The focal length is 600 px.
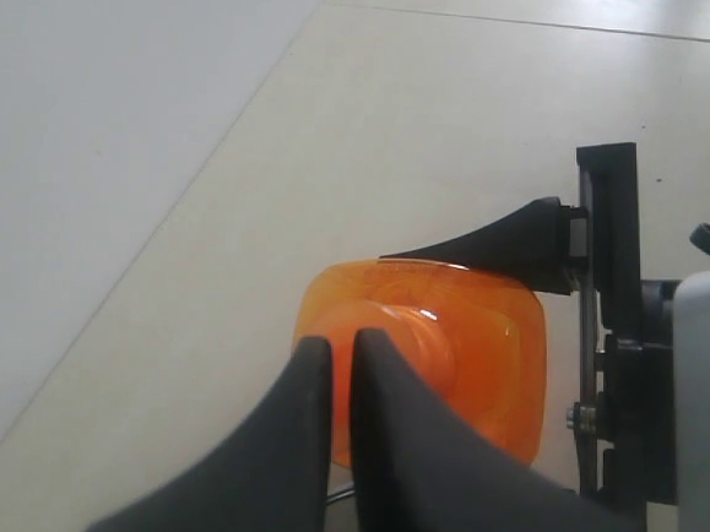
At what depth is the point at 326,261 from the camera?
0.447 m

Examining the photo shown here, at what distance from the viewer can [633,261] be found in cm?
20.3

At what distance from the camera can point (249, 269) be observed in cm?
45.2

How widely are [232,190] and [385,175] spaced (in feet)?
0.418

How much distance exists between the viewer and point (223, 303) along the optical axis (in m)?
0.439

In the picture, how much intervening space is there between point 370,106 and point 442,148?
8.2 cm

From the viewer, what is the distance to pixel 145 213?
0.487m

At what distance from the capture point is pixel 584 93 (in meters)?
0.520

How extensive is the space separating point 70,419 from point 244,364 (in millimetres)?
120

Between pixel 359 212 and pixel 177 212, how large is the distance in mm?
150

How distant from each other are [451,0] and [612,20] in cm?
15.4

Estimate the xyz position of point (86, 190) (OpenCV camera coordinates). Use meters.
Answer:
(-0.195, -0.055, 0.434)

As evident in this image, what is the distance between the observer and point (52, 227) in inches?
16.59

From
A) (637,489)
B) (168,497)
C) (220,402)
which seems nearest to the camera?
(168,497)

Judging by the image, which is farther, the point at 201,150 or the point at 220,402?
the point at 201,150

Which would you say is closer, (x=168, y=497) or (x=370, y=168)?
(x=168, y=497)

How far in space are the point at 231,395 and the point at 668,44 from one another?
488 millimetres

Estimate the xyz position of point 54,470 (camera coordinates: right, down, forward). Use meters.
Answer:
(-0.191, 0.129, 0.388)

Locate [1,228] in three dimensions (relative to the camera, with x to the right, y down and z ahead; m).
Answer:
(-0.226, -0.024, 0.385)

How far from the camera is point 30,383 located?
0.425 m

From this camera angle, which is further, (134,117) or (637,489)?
(134,117)

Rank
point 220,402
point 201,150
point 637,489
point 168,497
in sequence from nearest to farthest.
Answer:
point 168,497 → point 637,489 → point 220,402 → point 201,150

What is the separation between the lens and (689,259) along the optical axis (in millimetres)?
429
